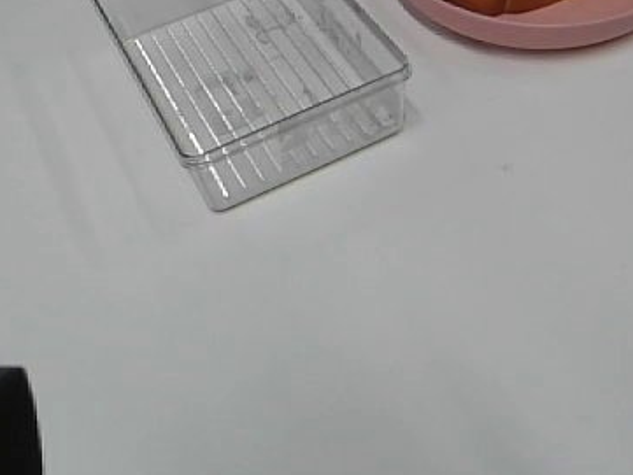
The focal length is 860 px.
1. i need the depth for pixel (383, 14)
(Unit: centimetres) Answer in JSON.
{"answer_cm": 56.4}
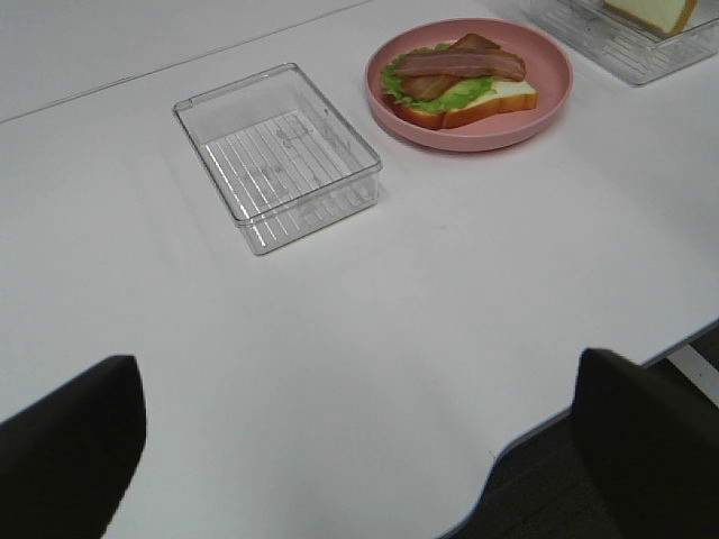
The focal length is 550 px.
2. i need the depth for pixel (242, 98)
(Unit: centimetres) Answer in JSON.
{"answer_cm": 56.7}
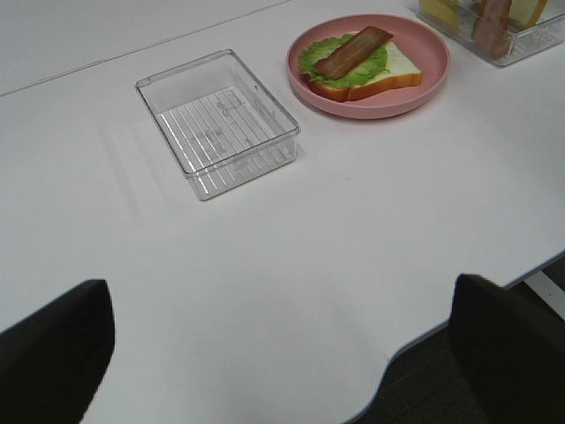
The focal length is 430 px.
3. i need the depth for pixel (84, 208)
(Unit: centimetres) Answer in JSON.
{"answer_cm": 47.8}
